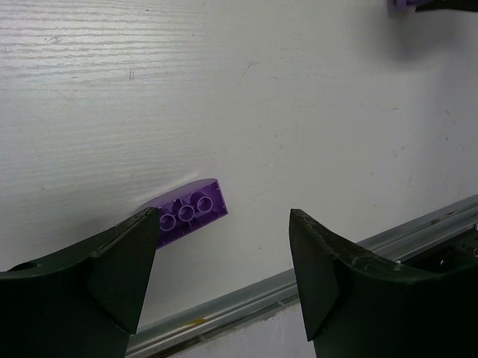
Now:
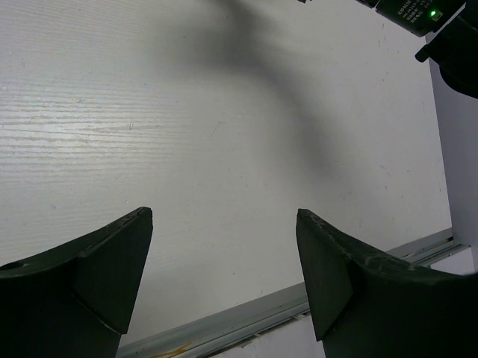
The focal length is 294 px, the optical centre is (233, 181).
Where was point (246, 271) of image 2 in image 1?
[275, 244]
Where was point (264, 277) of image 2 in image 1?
hidden
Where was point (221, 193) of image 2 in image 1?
[249, 158]
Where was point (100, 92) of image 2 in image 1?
[84, 26]
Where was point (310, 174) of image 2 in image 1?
[359, 127]
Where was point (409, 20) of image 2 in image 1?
moved
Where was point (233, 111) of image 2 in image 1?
[269, 46]
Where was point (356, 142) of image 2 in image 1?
[423, 81]
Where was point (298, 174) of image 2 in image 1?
[345, 128]
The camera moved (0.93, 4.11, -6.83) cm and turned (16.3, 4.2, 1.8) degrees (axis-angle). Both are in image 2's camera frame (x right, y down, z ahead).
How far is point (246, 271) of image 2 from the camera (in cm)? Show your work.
In image 1: (275, 244)
Lens distortion: small
Without the rotation = (275, 244) rotated by (-16.3, -4.2, -1.8) degrees = (260, 338)
Parallax in y = 338 - 271 = 67 px
Pixels from centre = 338 - 181 = 157 px
Depth = (focal length × move down - pixels from centre × move ahead) / parallax = (294 × 4.11 - 157 × (-6.83)) / 67 = (1208.34 - (-1072.31)) / 67 = 2280.65 / 67 = 34.0 cm
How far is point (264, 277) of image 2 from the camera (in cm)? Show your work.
In image 1: hidden, so can't triangulate
Depth by eye ≈ 35.1 cm
